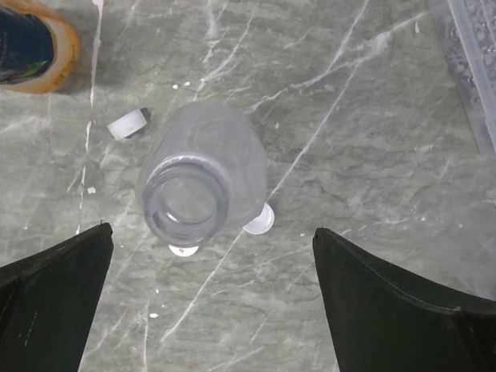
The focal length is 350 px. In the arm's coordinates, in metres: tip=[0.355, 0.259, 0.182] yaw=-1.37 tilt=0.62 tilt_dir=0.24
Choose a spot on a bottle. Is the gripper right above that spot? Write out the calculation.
Bottle: at (2, 43)
Where the gripper would land: (224, 164)
Offset right in the image: about -0.114 m
Offset up in the image: about 0.086 m
Image right, in the arm's axes = (cos(yaw), sin(yaw)) = (cos(-1.37), sin(-1.37)) = (0.199, -0.980)
Image up, in the arm's axes = (-sin(yaw), cos(yaw)) = (0.980, 0.199)
Move = offset right * image right + offset up * image up = -0.114 * (0.199, -0.980) + 0.086 * (0.980, 0.199) = (0.062, 0.129) m
Goal = tip + move = (0.355, 0.259) + (0.062, 0.129) = (0.417, 0.388) m
Distance to move = sqrt(0.062^2 + 0.129^2) = 0.143 m
Lined up (within 0.02 m)? 0.143 >= 0.02, so no
